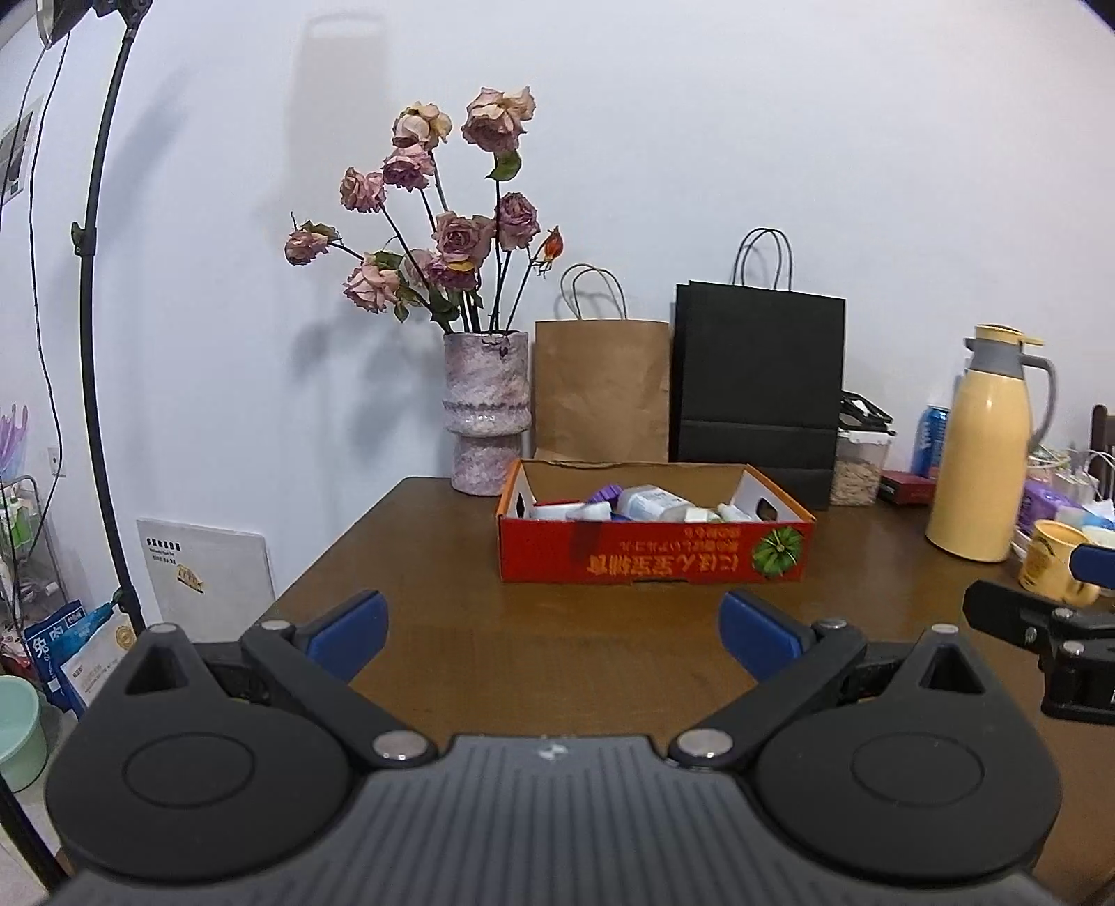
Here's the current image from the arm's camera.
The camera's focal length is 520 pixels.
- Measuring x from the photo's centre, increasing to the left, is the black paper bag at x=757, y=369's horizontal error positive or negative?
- negative
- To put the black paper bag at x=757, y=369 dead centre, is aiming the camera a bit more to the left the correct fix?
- no
